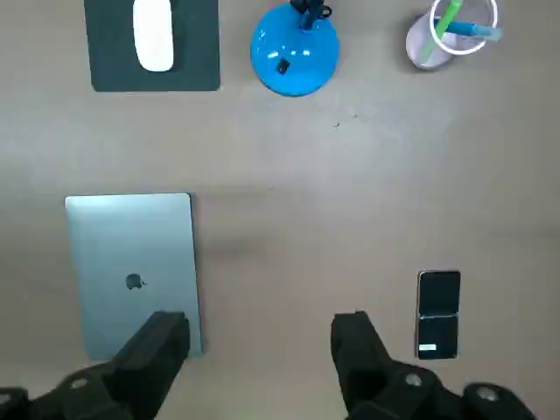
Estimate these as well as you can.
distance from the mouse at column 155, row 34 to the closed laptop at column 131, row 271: 39 cm
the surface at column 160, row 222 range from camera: 58 cm
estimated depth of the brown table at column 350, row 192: 58 cm
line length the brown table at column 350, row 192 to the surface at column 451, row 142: 19 cm
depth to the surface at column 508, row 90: 55 cm
